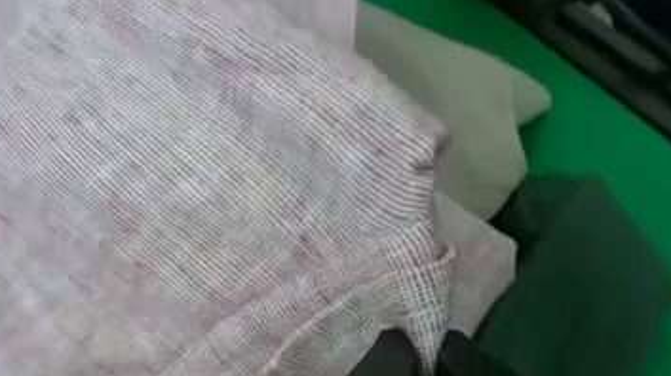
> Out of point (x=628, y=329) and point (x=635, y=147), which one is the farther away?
Point (x=635, y=147).
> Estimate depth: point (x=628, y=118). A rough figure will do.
Around 231 millimeters.
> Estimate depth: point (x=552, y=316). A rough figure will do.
Around 162 millimeters.
